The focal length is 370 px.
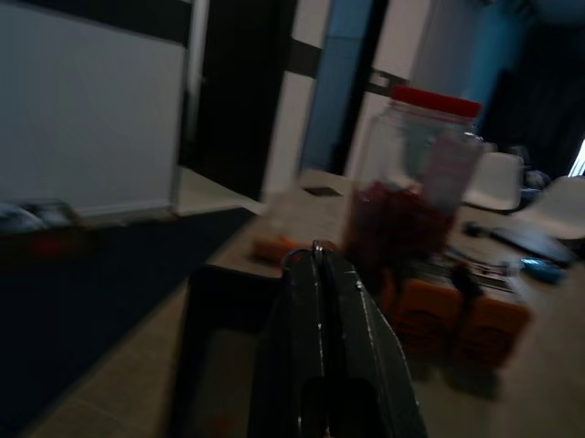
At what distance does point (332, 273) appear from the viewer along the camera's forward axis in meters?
0.084

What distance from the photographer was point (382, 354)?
0.066 metres

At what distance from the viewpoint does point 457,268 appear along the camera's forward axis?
38.9 centimetres

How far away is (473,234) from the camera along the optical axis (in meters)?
0.783

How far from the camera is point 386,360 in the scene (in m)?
0.066

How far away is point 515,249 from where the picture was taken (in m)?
0.741

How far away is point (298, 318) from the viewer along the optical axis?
0.232ft

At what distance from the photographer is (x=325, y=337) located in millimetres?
70
